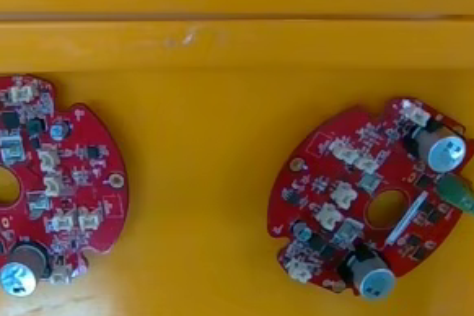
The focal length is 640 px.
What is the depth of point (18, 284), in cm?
26.0
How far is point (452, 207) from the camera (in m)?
0.279
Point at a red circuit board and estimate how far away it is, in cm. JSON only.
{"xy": [355, 150], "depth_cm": 25.0}
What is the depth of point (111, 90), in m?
0.258
